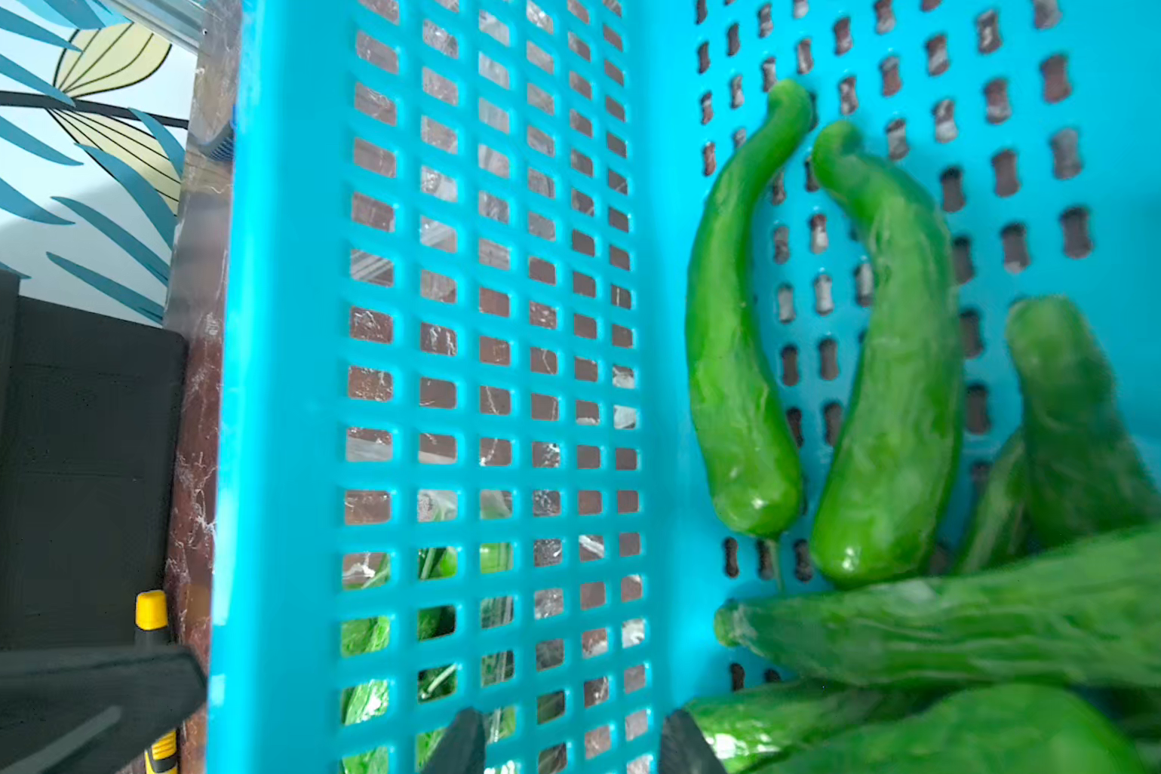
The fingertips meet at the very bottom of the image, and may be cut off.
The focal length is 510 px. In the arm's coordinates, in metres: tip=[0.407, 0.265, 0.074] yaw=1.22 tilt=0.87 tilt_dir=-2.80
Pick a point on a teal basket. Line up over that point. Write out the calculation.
Teal basket: pixel (467, 391)
Going straight down, the gripper lands at: (712, 663)
Gap right in the picture ≈ -0.029 m
Gap up in the picture ≈ 0.066 m
Picture right, in the arm's axes = (cos(yaw), sin(yaw)) = (cos(1.22), sin(1.22)) = (0.344, 0.939)
Picture up, in the arm's axes = (-sin(yaw), cos(yaw)) = (-0.939, 0.344)
Move = gap right · picture right + gap up · picture up = -0.029 · (0.344, 0.939) + 0.066 · (-0.939, 0.344) = (-0.072, -0.005) m
New position = tip + move = (0.407, 0.265) + (-0.072, -0.005) = (0.335, 0.260) m
Length of the move = √((-0.072)² + (-0.005)²) = 0.072 m
Lined up before the move (within 0.02 m)? 0.072 ≥ 0.02, so no
